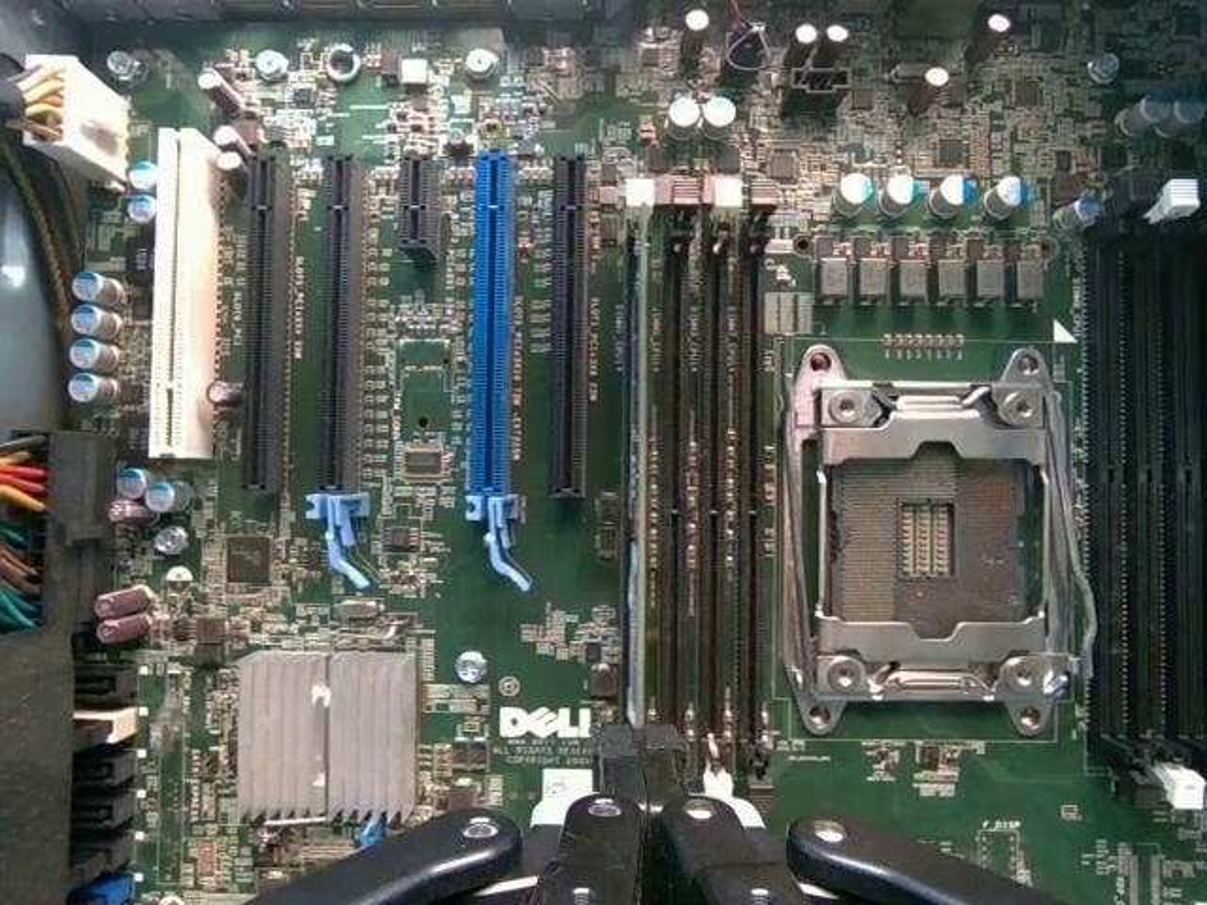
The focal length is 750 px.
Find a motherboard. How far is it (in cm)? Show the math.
Pixel: (559, 385)
Opposite edges: (118, 456), (1100, 452)
Size in the image = √((1100 - 118)² + (456 - 452)²) = 982 px
Real size ≈ 26.5 cm
Distance = focal length · real size / size in the image = 750 · 26.5 / 982 = 20.2 cm
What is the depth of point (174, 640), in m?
0.201
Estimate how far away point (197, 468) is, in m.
0.203
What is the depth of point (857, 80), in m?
0.204
